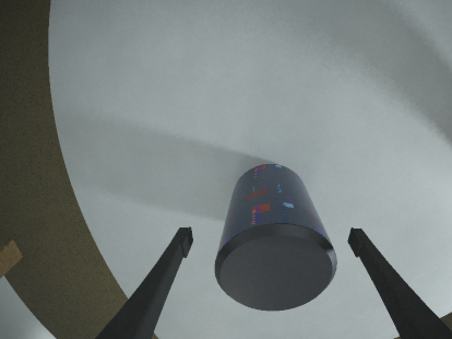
Question: In a straight line, how far is the spot at (166, 128) from the fingertips? A rough figure will do.
Answer: 15 centimeters

Question: How far am I from the spot at (288, 10), measured at the fingertips? A rough figure will do.
Answer: 19 centimeters

